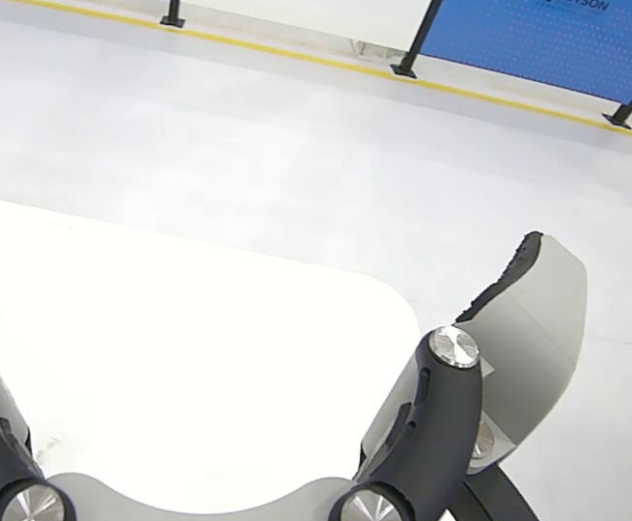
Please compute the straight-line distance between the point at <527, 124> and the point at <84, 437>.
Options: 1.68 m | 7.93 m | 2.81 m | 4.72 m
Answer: 2.81 m
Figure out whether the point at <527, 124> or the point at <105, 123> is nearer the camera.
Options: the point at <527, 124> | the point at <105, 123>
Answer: the point at <105, 123>
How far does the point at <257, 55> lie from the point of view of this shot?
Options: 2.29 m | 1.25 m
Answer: 2.29 m
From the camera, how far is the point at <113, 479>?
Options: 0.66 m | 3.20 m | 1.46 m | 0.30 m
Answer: 0.30 m
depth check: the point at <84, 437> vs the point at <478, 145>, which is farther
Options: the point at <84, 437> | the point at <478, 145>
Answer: the point at <478, 145>
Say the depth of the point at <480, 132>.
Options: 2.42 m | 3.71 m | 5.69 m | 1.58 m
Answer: 2.42 m
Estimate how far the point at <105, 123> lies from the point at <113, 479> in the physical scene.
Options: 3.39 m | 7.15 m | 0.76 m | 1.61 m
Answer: 1.61 m
